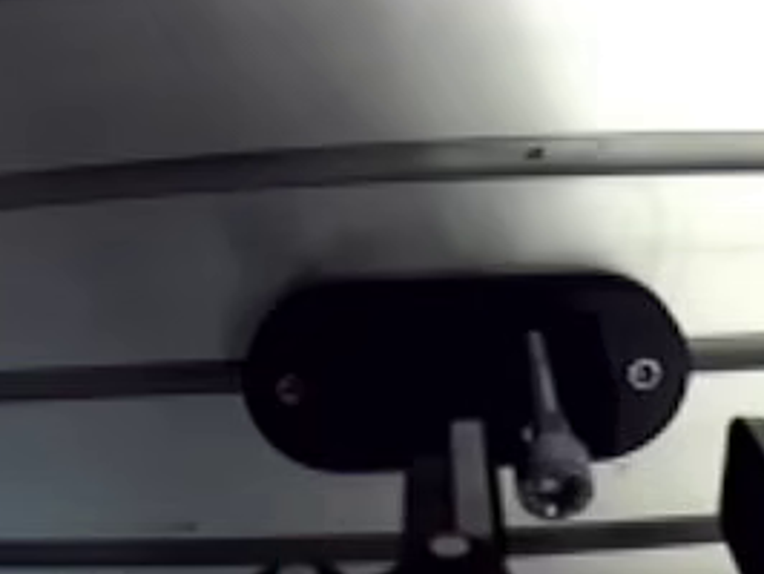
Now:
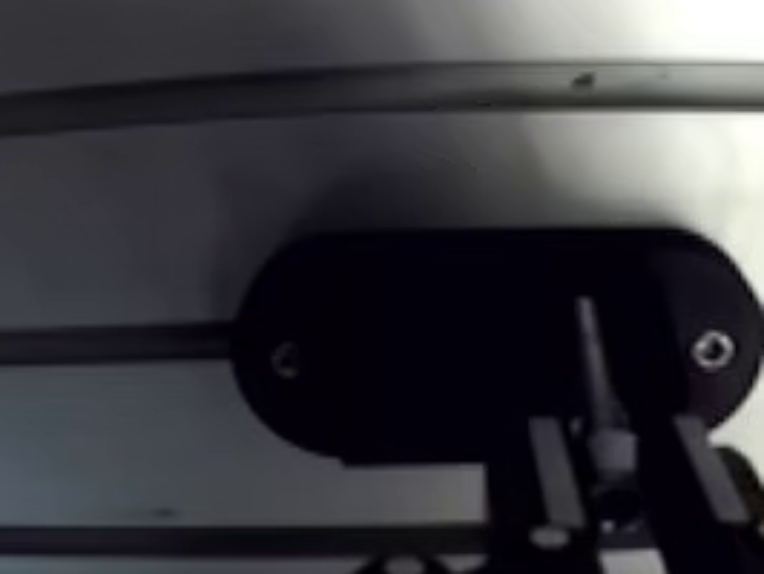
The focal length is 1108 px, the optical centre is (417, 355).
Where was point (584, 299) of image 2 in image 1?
[534, 333]
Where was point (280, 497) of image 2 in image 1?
[285, 511]
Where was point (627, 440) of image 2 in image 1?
[573, 453]
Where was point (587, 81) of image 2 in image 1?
[537, 154]
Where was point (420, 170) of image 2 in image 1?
[400, 230]
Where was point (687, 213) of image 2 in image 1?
[622, 261]
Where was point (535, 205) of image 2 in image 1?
[495, 256]
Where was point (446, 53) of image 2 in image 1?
[419, 132]
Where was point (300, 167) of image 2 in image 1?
[300, 229]
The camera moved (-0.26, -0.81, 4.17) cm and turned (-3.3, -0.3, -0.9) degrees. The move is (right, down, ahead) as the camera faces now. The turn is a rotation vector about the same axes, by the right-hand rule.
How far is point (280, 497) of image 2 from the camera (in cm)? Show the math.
In image 1: (285, 511)
Lens distortion: small
Without the rotation = (285, 511) rotated by (3.3, 0.3, 0.9) degrees = (290, 444)
Shift in y = 444 − 497 = -53 px
Pixels from centre = 444 − 355 = 89 px
Depth = (focal length × move down − pixels from centre × move ahead) ÷ shift = (1108 × (-0.81) − 89 × 4.17) ÷ (-53) = (-897.48 − 371.13) ÷ (-53) = -1268.61 ÷ (-53) = 23.9 cm
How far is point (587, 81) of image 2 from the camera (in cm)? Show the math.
In image 1: (537, 154)
Lens distortion: too large to triangulate
Depth by eye ≈ 20.2 cm
